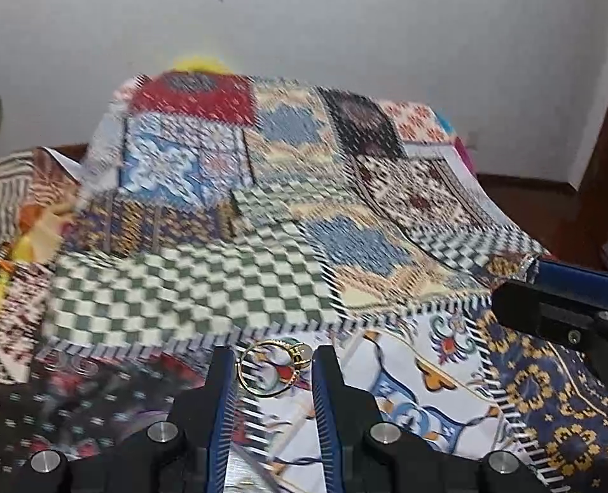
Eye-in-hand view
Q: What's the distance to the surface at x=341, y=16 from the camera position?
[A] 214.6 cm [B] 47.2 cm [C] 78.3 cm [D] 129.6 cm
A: D
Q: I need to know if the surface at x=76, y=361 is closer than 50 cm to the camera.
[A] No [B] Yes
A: B
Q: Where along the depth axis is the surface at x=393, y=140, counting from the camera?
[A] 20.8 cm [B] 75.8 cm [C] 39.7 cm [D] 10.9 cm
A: B
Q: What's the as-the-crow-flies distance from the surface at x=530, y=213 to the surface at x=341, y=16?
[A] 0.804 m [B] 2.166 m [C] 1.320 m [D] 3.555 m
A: C
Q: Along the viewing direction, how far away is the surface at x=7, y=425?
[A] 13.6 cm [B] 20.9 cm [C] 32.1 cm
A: B
